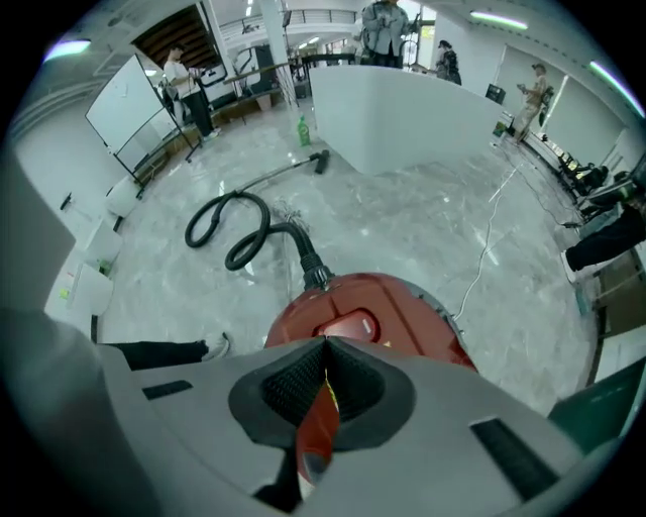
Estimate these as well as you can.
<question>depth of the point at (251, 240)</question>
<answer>about 27.9 inches</answer>
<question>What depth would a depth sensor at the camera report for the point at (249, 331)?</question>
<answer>about 22.0 inches</answer>
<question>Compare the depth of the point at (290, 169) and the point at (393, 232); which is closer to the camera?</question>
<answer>the point at (393, 232)</answer>
